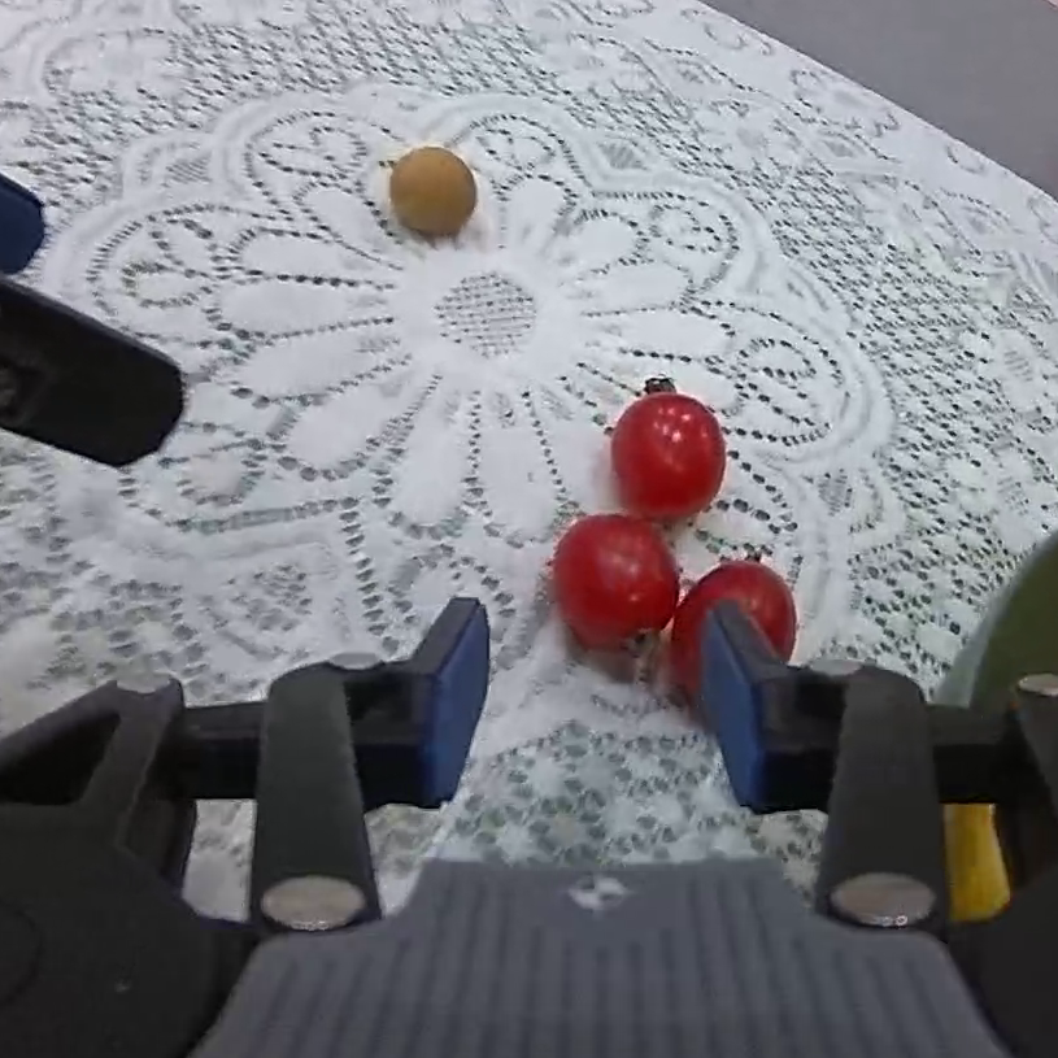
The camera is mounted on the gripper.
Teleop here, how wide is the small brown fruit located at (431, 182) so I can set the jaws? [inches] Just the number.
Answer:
1.0
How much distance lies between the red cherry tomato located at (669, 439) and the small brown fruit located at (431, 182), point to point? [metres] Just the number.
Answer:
0.112
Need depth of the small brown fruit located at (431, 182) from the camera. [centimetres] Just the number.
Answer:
28.8
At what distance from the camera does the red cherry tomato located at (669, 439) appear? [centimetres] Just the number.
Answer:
24.0
